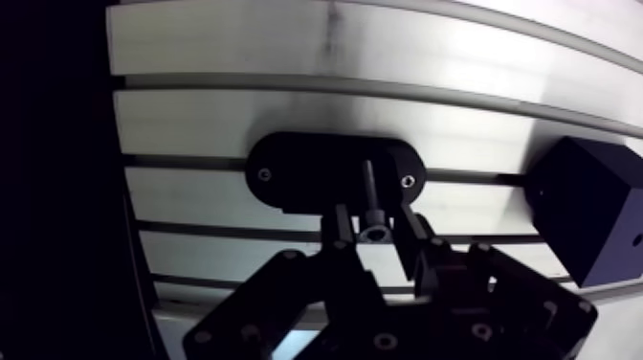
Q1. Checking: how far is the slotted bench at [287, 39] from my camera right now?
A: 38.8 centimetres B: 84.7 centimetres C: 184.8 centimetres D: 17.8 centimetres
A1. D: 17.8 centimetres

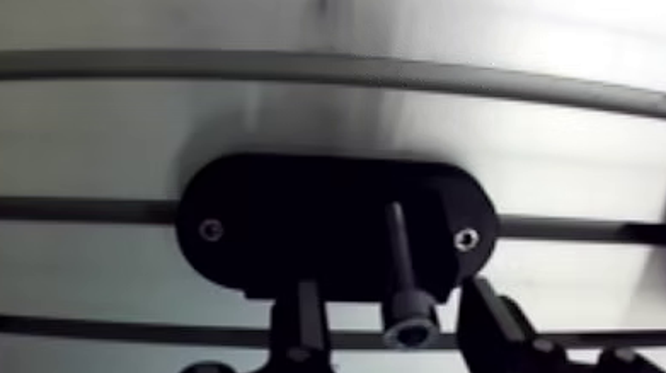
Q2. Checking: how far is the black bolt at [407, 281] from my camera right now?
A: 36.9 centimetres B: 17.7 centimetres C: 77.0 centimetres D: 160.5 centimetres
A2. B: 17.7 centimetres

